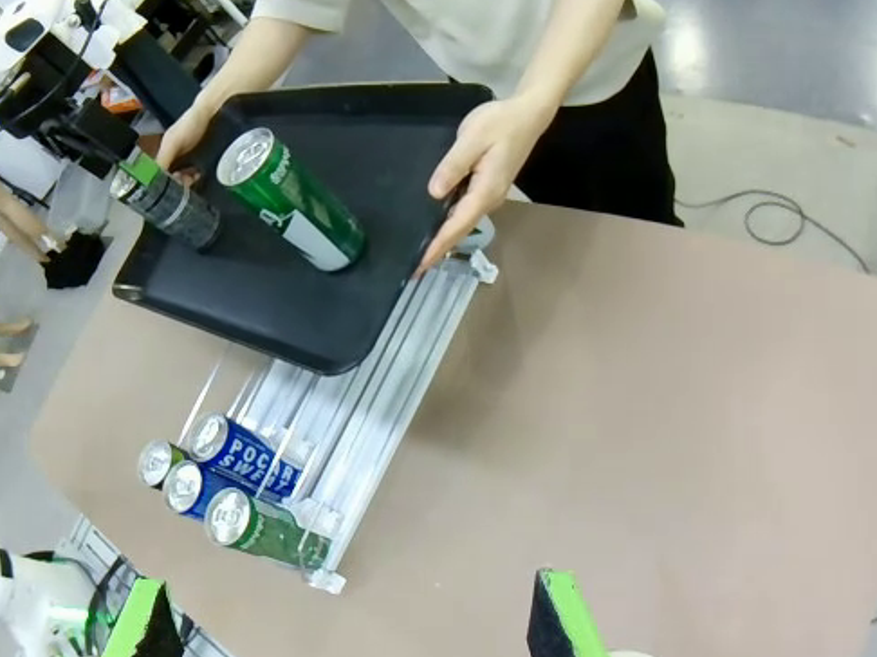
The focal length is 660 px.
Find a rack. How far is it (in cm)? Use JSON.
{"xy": [340, 425], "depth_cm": 71.1}
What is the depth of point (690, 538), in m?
0.488
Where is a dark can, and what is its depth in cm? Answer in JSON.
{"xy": [219, 443], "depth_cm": 60.3}
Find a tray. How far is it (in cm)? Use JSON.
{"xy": [372, 139], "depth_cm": 60.9}
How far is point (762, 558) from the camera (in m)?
0.449
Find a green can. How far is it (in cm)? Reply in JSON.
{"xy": [260, 168], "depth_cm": 46.7}
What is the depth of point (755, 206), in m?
1.442
